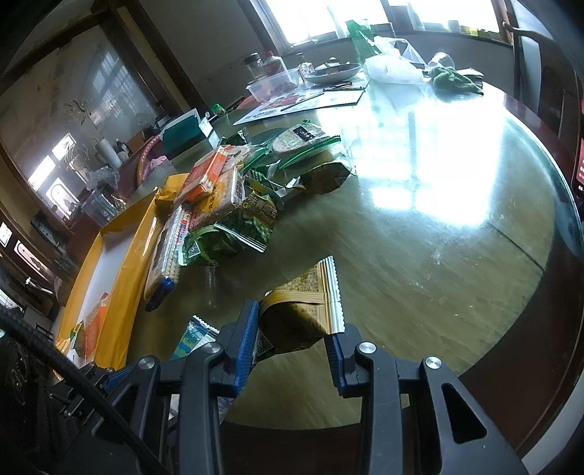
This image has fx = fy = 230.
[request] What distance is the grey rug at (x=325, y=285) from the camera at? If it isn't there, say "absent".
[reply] absent
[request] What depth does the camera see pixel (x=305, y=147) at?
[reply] The estimated depth of pixel (x=305, y=147) from the camera is 0.252m.
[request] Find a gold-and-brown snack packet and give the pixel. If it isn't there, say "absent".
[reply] (x=303, y=311)
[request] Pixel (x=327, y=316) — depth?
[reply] In this image, the depth of pixel (x=327, y=316) is roughly 0.096m.
